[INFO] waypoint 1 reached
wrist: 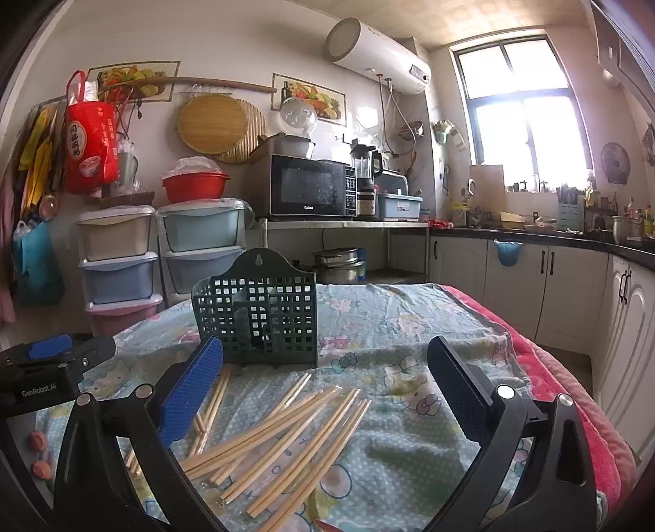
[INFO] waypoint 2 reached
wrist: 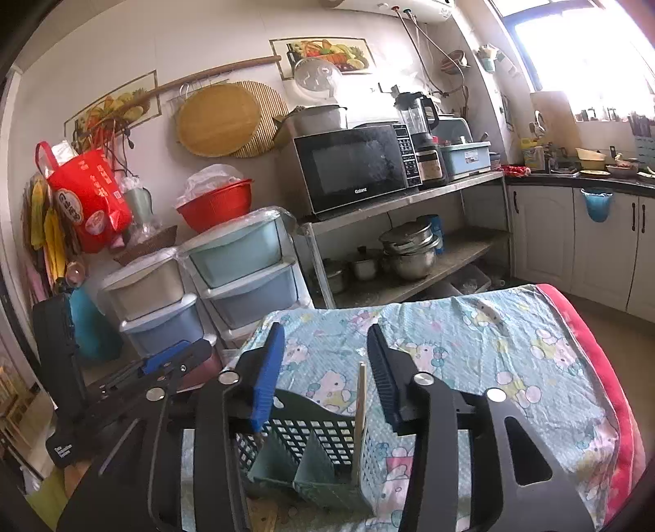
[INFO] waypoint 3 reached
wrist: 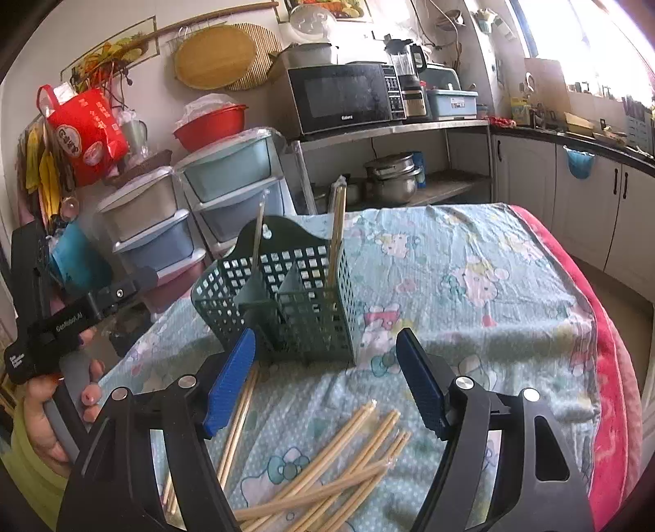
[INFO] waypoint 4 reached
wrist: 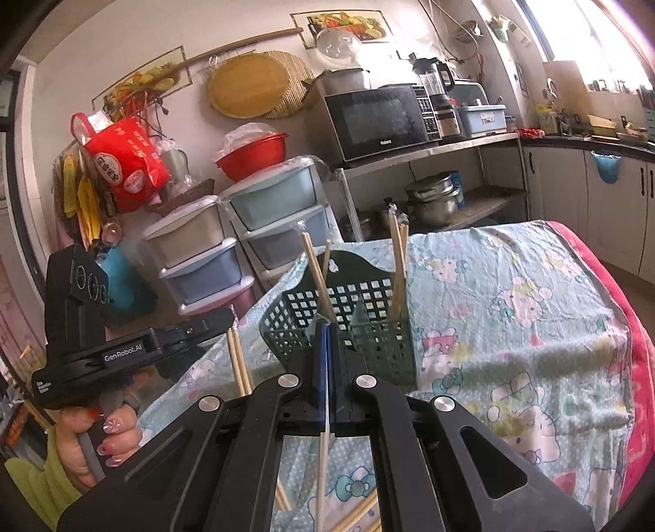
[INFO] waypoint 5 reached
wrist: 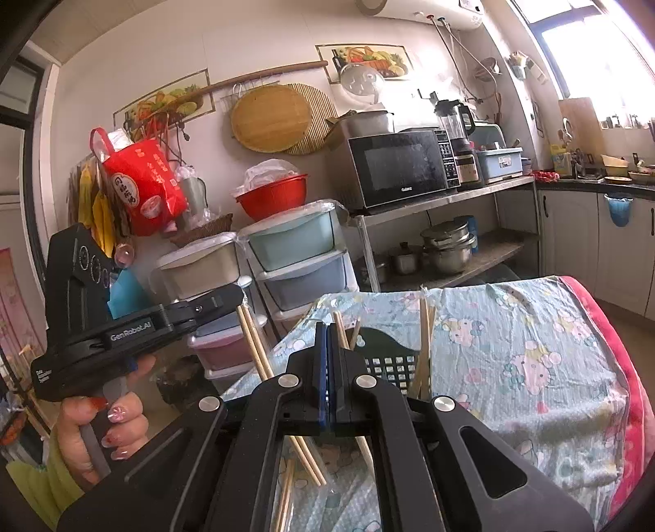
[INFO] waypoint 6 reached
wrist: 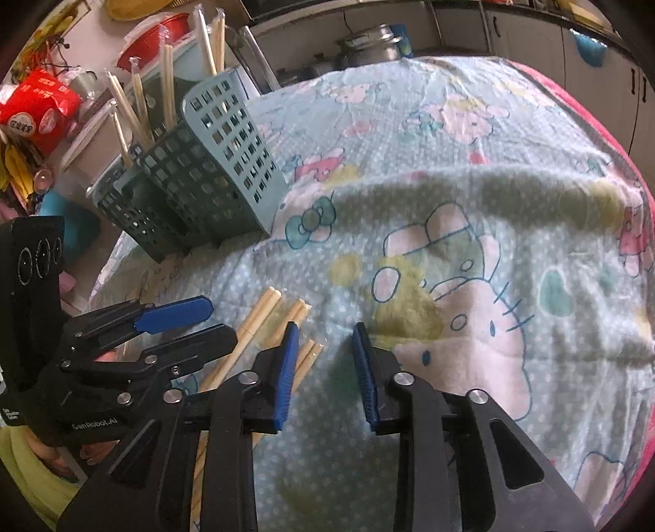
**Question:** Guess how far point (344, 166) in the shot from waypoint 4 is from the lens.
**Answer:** about 84.9 cm

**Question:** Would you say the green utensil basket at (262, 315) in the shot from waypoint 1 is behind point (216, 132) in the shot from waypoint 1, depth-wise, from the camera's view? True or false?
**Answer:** false

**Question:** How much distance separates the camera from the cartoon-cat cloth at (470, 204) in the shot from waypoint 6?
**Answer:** about 12.5 cm

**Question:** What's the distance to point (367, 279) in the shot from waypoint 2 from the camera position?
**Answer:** about 110.7 cm

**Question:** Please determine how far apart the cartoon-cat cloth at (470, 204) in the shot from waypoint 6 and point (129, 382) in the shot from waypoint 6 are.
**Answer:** about 19.7 cm

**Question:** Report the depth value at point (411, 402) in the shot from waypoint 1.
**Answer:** about 23.6 cm

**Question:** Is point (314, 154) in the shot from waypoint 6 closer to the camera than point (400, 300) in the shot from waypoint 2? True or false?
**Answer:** true

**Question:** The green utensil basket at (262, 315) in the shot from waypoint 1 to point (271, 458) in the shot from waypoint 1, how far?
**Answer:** about 19.2 cm

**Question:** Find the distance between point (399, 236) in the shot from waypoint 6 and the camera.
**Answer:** about 14.2 cm

